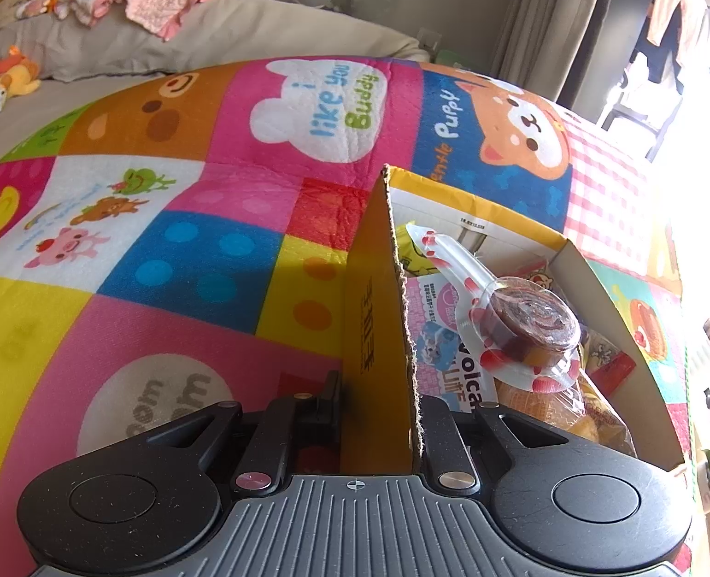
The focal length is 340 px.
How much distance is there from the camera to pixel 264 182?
29.4 cm

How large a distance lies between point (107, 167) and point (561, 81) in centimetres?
83.3

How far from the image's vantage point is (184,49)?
720 mm

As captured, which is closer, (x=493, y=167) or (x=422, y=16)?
(x=493, y=167)

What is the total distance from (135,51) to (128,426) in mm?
1131

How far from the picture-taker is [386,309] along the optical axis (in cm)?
11.1

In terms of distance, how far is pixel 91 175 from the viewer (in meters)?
0.262

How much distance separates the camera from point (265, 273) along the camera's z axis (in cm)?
21.0

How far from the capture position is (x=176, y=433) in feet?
0.234

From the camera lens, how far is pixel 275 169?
1.016 feet

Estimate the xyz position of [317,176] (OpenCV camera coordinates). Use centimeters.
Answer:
(-3.6, -10.7, 31.6)

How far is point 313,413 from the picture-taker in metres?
0.096

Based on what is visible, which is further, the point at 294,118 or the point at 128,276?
the point at 294,118

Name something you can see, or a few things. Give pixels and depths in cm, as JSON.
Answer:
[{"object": "patchwork play mat", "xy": [192, 251], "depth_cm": 20.4}, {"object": "yellow cardboard box", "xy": [377, 316], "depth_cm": 12.0}]

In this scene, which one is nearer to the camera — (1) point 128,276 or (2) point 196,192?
(1) point 128,276

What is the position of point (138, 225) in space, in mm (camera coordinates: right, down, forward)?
(-156, -46, 210)

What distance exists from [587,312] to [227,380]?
0.695ft

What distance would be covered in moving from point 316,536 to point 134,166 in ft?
1.156
